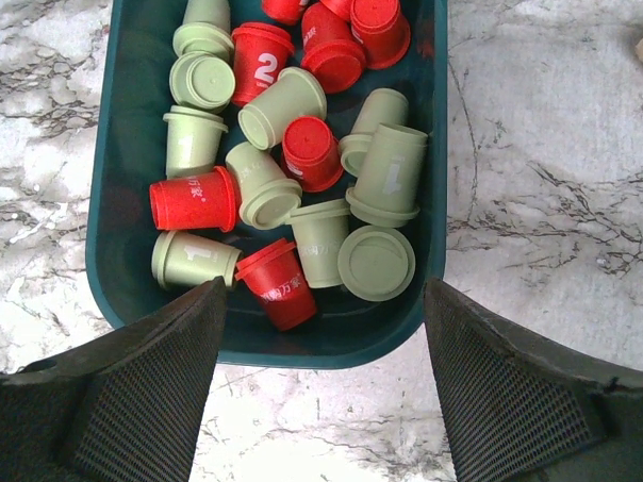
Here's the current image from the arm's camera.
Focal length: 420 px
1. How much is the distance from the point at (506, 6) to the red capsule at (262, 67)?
It comes to 15.2 centimeters.
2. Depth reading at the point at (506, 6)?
The camera is 24.7 centimeters from the point at (506, 6).
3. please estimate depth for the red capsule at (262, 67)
It's about 23.3 centimeters away.
